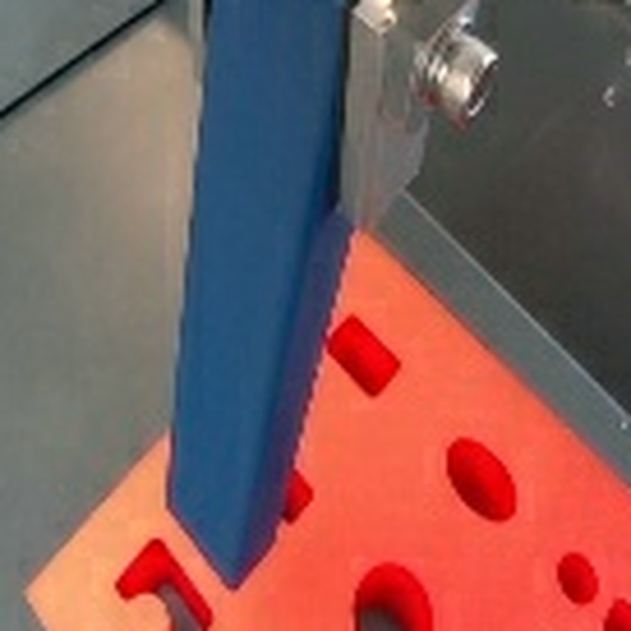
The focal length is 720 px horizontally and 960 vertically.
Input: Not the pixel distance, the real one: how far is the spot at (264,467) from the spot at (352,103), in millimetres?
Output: Approximately 91 millimetres
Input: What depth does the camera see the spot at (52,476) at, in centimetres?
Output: Approximately 39.5 centimetres
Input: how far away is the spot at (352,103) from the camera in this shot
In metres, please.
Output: Approximately 0.122 metres
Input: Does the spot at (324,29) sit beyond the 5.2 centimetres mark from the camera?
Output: Yes
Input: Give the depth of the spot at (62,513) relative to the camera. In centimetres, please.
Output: Approximately 38.7 centimetres
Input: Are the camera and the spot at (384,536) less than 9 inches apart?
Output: No
